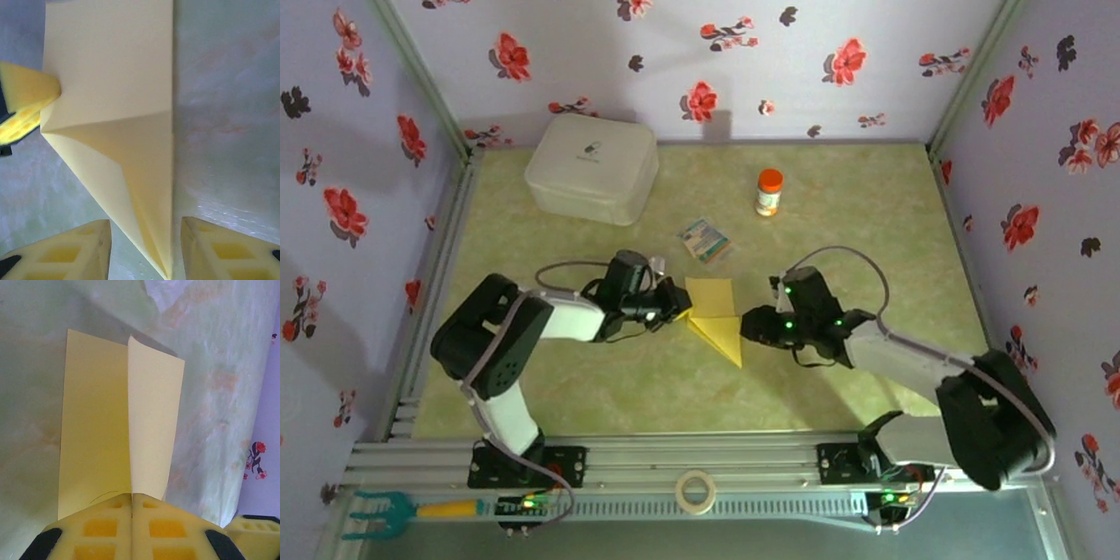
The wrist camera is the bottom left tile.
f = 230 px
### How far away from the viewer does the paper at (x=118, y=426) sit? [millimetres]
Roughly 121mm.

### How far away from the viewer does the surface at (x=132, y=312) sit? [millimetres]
Roughly 113mm.

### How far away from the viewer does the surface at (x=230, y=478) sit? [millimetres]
Roughly 449mm.

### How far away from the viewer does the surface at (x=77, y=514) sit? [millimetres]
Roughly 72mm.

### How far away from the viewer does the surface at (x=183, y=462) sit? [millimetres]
Roughly 215mm.

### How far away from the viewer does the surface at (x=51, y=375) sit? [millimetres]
Roughly 82mm.

